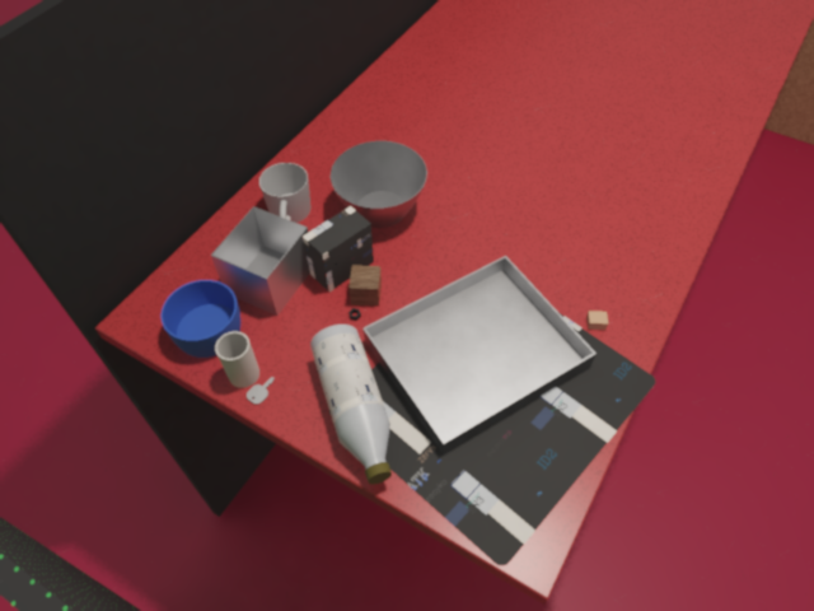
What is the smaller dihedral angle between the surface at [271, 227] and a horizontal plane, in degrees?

Approximately 90 deg.

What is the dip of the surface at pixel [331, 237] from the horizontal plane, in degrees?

Approximately 0 deg.

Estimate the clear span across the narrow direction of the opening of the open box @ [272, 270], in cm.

Approximately 9.1cm.

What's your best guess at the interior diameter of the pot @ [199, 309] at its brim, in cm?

Approximately 9.9cm.

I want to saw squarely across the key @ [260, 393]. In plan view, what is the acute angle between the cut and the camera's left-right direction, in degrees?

Approximately 38 deg.

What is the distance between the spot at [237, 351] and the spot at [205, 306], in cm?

Approximately 12.0cm.

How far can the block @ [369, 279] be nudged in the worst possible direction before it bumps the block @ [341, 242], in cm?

Approximately 1.1cm.

